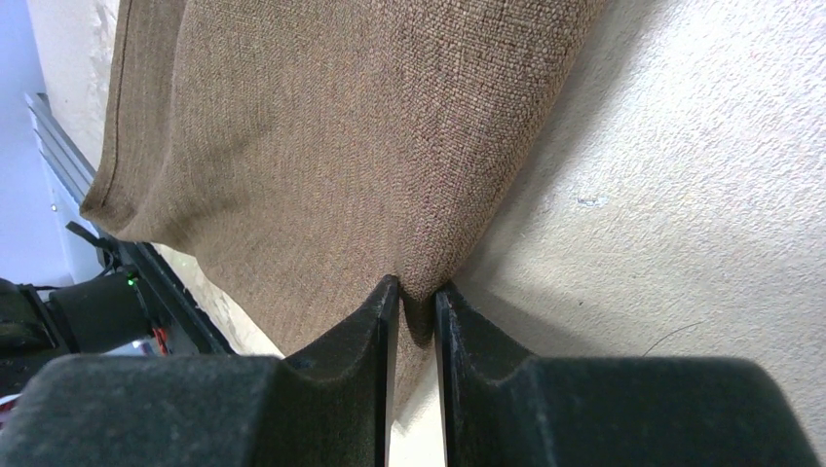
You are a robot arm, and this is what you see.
In the left-right direction, how far is the cloth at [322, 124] from the fingers? A rough figure will do. Write numbers in words.
left three centimetres
How far ahead of the fingertips, along the approach axis, is the cloth? A rough figure will do. Write numbers in words.
five centimetres
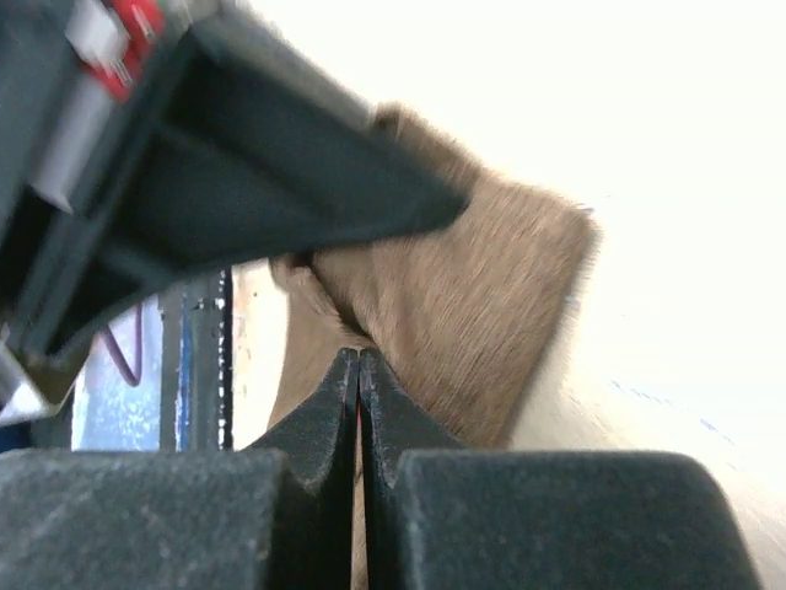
In the left-right direction, how far is the brown napkin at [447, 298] from the fingers? A rough figure will do. Write numbers in words.
right two centimetres
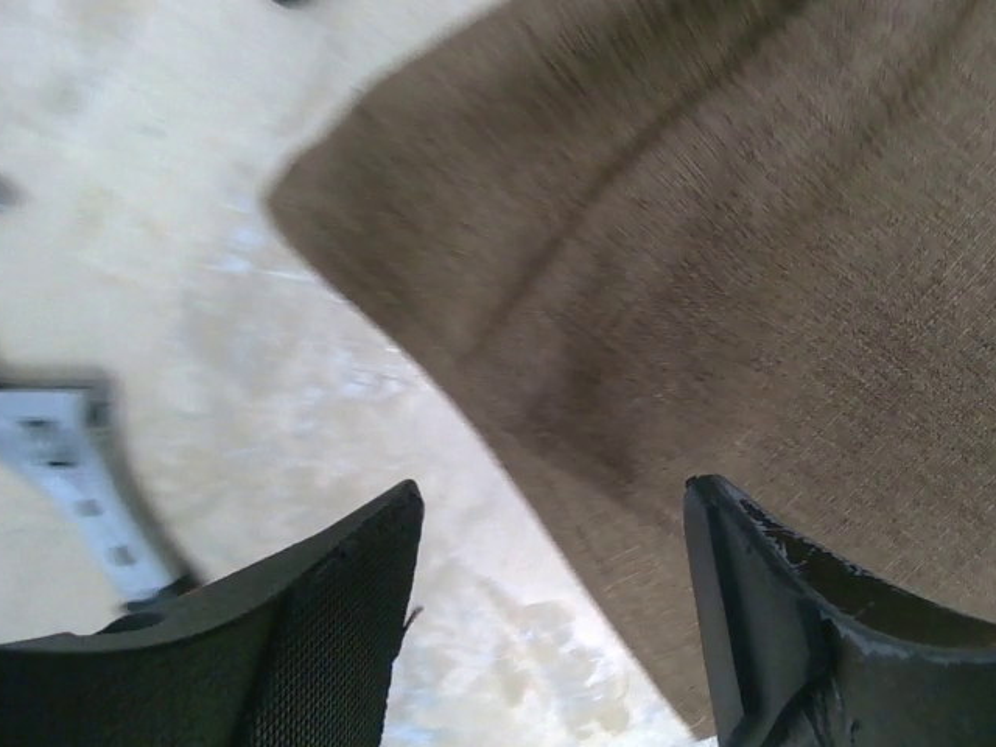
In the left-right direction, how far is the grey wrench at [41, 427] from the fingers? A rough figure will do. Write numbers in words.
left eighteen centimetres
